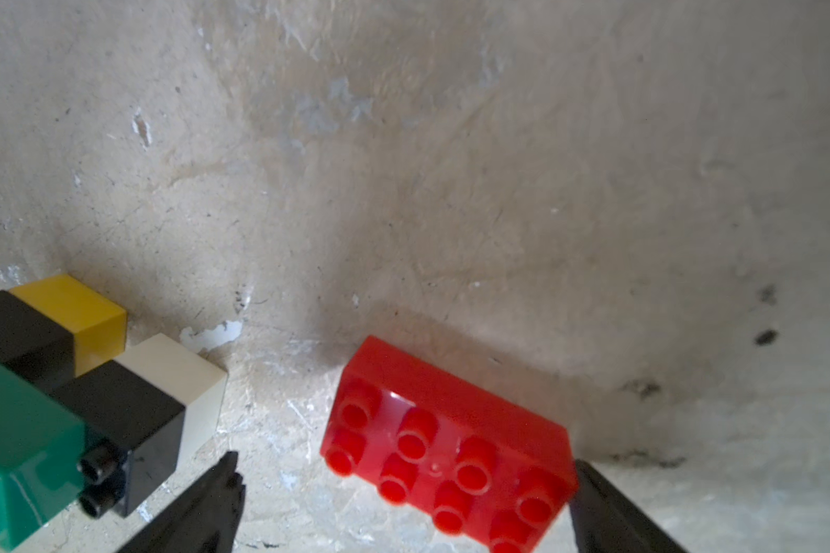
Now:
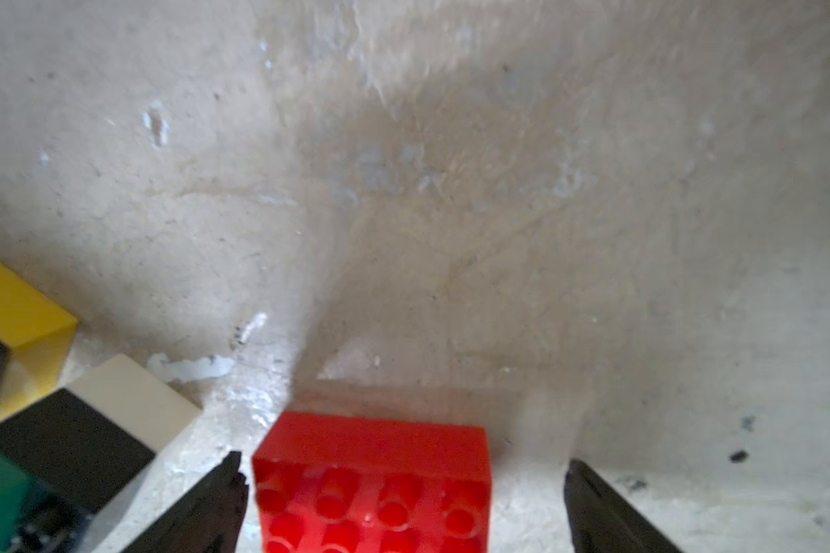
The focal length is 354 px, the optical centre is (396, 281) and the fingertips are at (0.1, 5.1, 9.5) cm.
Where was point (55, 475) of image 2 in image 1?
[104, 421]
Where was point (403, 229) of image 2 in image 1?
[348, 165]
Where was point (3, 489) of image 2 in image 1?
[65, 430]
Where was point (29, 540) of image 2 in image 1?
[89, 471]
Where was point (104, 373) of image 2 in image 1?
[142, 346]
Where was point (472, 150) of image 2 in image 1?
[390, 67]
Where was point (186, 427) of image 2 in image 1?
[214, 388]
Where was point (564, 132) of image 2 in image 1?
[474, 18]
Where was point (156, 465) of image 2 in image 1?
[191, 420]
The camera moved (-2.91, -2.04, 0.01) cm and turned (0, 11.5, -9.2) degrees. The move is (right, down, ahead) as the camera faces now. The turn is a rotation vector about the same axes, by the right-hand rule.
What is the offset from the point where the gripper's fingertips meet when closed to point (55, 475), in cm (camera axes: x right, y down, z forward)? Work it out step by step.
Match in image 1: (104, 421)
Lens distortion: small
Corrected for the turn = (104, 421) rotated by (0, -11.5, 9.2) degrees = (-67, 387)
Shift in x = -67 - 55 = -122 px
Pixels from centre = -67 - 396 = -463 px
Depth = (focal length * move right - pixels from centre * move ahead) / shift = (354 * (-2.91) - (-463) * 0.01) / (-122) = (-1030.14 - (-4.63)) / (-122) = -1025.51 / (-122) = 8.4 cm
Right of the camera ~ -8.2 cm
Down from the camera ~ 4.3 cm
Offset = (right, down, depth) - fingertips = (-8.2, 4.3, 8.4) - (0.1, 5.1, 9.5) = (-8.3, -0.8, -1.1) cm
Between the fingers? no
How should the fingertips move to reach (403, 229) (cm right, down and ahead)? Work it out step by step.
Match in image 1: (348, 165)
Lens distortion: small
Corrected for the turn = (348, 165) rotated by (0, -11.5, 9.2) degrees = (293, 148)
Shift in x = 293 - 403 = -110 px
Pixels from centre = 293 - 396 = -103 px
Depth = (focal length * move right - pixels from centre * move ahead) / shift = (354 * (-2.91) - (-103) * 0.01) / (-110) = (-1030.14 - (-1.03)) / (-110) = -1029.11 / (-110) = 9.4 cm
Right of the camera = (x - centre x) * depth / focal length = (403 - 396) * 9.4 / 354 = 0.2 cm
Down from the camera = (y - centre y) * depth / focal length = (229 - 281) * 9.4 / 354 = -1.4 cm
Offset = (right, down, depth) - fingertips = (0.2, -1.4, 9.4) - (0.1, 5.1, 9.5) = (0.1, -6.5, -0.1) cm
Between the fingers? no
